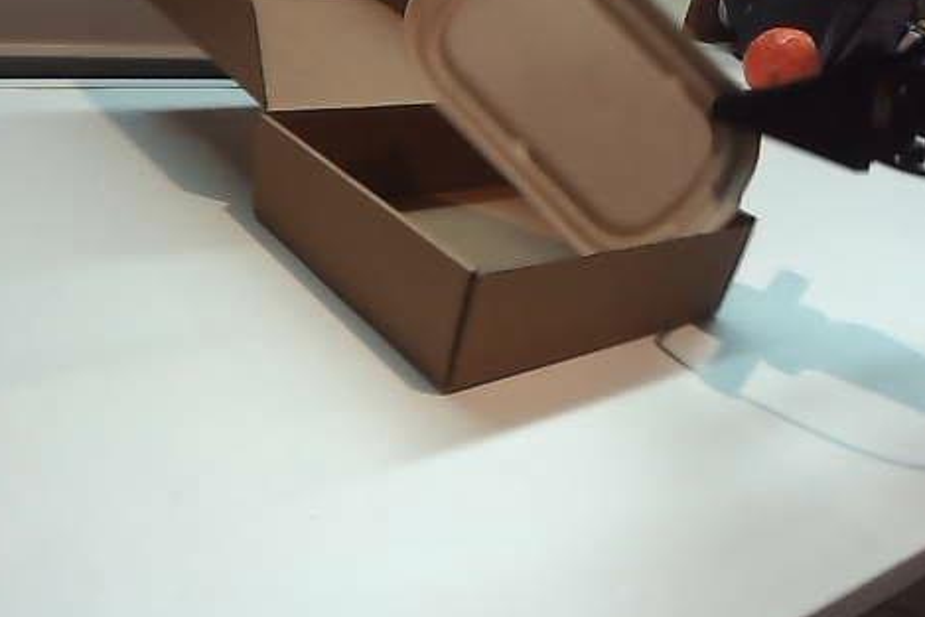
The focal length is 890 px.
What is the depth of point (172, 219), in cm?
49.7
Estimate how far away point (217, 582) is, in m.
0.293
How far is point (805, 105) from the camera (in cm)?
43.7
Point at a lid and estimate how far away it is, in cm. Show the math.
Location: (559, 69)
Edge pixels: (493, 161), (662, 15)
Size in the image = √((662 - 493)² + (161 - 15)²) = 223 px
Physical size ≈ 11.7 cm
Distance = focal length · physical size / size in the image = 890 · 11.7 / 223 = 46.7 cm
